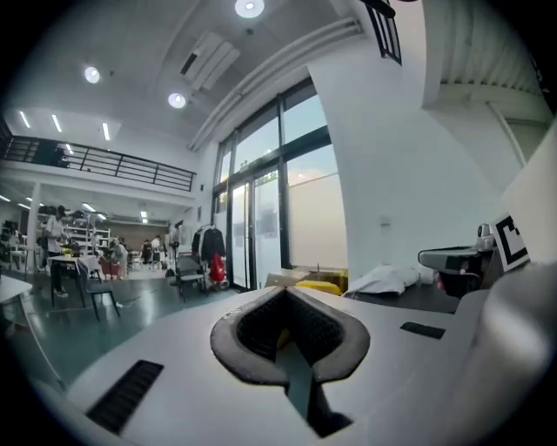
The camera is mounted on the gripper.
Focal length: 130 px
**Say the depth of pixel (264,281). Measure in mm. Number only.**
2165

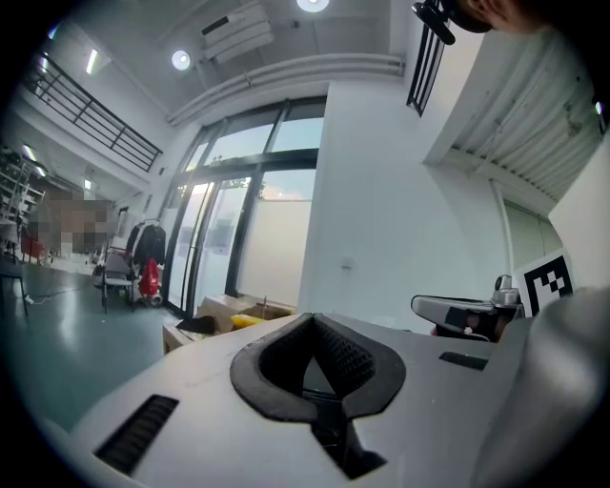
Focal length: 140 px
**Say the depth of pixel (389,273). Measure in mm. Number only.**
1086

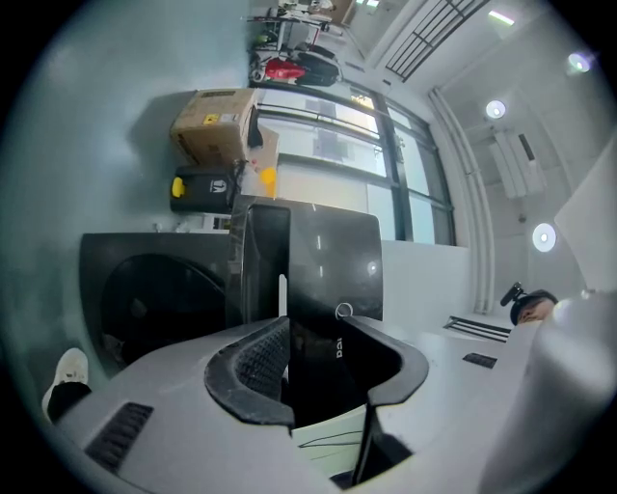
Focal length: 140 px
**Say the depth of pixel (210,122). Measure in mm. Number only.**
572

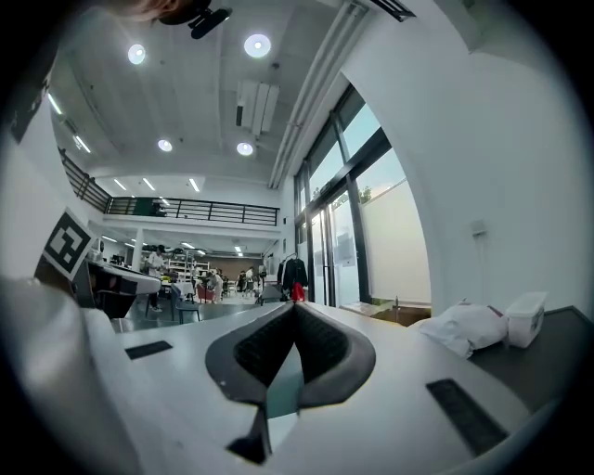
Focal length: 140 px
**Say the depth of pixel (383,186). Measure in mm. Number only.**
1492

